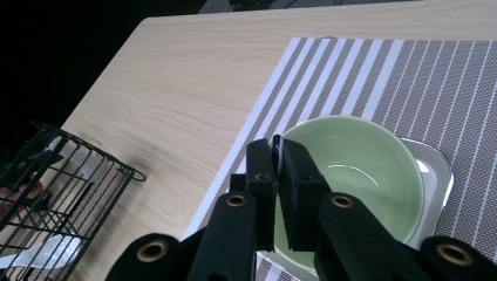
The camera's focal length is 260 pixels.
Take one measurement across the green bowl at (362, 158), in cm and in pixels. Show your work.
Actual span: about 10.2 cm
Edges: (310, 121), (422, 208)
Span in pixels = sqrt((422 - 310)^2 + (208 - 121)^2) = 142 px
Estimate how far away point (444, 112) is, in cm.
24.1
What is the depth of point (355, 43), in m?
0.33
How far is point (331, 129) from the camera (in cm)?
22.0
